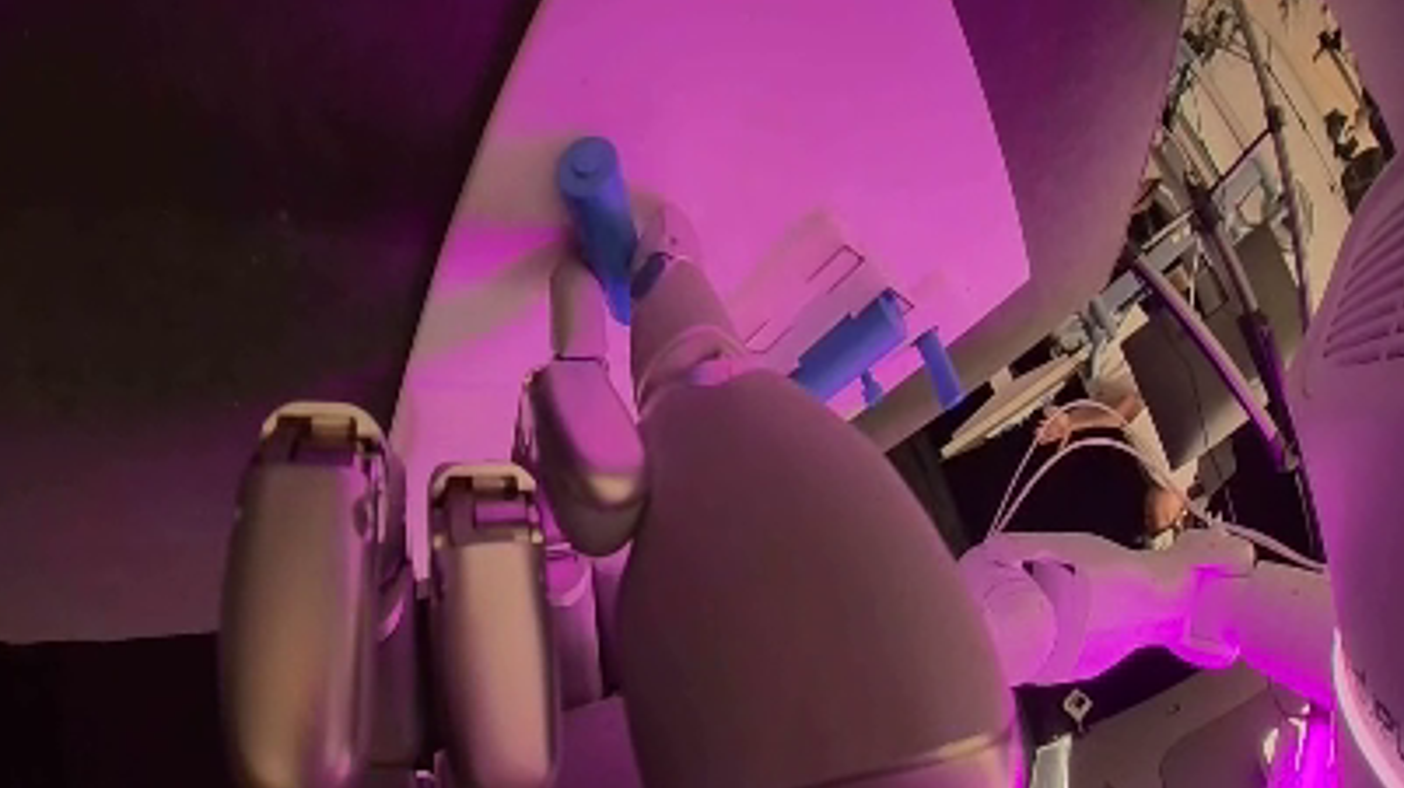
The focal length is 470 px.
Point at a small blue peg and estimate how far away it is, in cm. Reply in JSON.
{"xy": [593, 197], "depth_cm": 9.9}
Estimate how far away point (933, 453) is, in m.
2.166
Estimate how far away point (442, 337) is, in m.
0.129
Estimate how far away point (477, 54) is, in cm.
7.7
